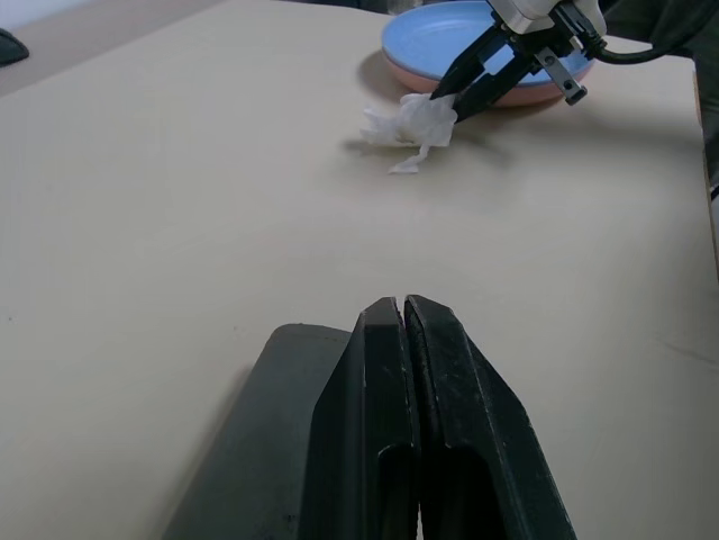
### Where along the depth axis is the point at (324, 150), counting from the camera?
33.2 centimeters

### Estimate the distance from the camera to the point at (335, 397).
6.7 centimeters

### Tell me how far into the scene the point at (424, 29) sits, measured from the camera.
46.3 centimeters

### I wonder if the point at (472, 178) is further away from the camera than the point at (560, 122). (yes/no)
no

### is the point at (422, 153) further away than 20 centimeters from cam
(yes/no)
yes

### the depth at the point at (535, 162)?
31.3 centimeters

### Give the 3D distance separating the point at (472, 178) and the point at (535, 162).
5.0 centimeters

